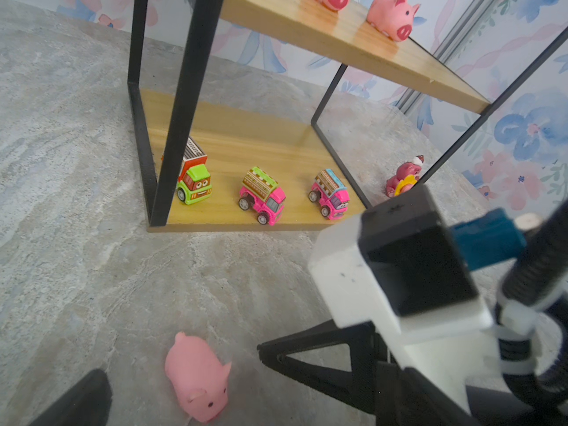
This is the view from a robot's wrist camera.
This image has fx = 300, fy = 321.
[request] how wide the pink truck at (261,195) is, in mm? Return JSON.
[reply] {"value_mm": 34}
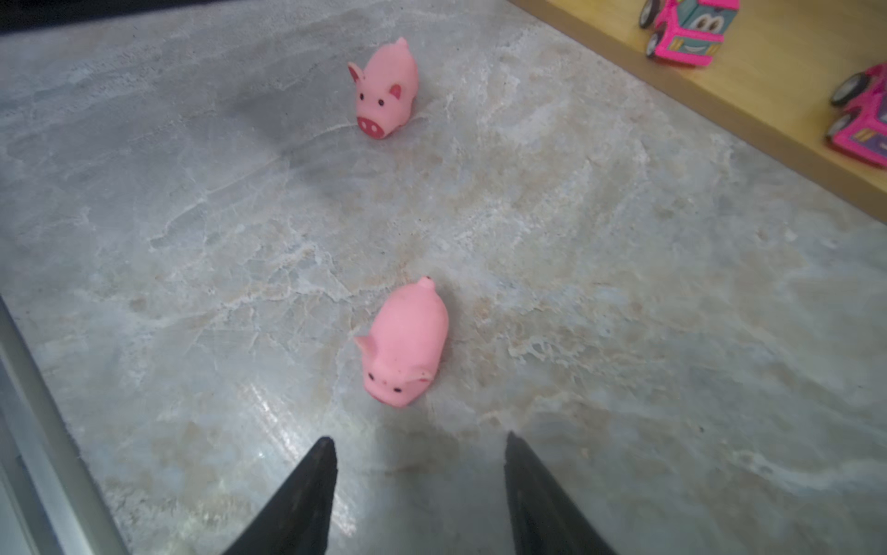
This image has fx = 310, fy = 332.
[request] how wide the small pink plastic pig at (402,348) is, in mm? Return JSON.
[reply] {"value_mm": 30}
